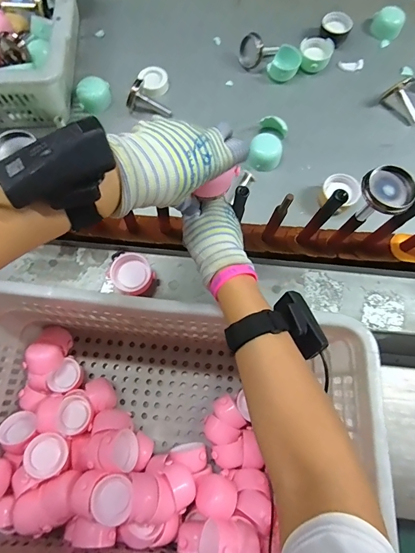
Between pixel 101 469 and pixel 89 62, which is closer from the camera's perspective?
pixel 101 469

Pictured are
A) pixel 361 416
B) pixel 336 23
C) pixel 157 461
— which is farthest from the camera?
pixel 336 23

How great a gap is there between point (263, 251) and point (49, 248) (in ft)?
1.107

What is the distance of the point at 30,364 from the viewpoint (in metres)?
0.578

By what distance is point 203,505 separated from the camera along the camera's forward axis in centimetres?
50.8

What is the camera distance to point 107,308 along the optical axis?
437 millimetres

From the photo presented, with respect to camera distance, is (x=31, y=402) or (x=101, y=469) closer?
(x=101, y=469)

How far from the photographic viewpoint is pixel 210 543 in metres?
0.473

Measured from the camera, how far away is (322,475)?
0.879 ft

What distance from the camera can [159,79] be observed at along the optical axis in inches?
24.71

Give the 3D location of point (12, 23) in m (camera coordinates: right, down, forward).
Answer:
(-0.352, -0.458, 0.602)

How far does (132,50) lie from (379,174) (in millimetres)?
559

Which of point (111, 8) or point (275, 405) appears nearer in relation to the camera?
point (275, 405)

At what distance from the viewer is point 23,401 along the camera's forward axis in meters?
0.592

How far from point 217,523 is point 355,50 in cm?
84.5

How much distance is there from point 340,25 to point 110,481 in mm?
875

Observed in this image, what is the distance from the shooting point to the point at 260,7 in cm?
71.3

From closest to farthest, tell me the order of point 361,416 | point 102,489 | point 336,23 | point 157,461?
1. point 361,416
2. point 102,489
3. point 157,461
4. point 336,23

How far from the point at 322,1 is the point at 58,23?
52.9cm

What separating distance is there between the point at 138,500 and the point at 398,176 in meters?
0.512

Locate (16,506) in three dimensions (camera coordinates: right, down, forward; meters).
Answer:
(-0.275, 0.330, 0.507)

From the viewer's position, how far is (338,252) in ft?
1.731

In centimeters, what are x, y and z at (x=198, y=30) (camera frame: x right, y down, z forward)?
(-1.8, -50.1, 68.4)
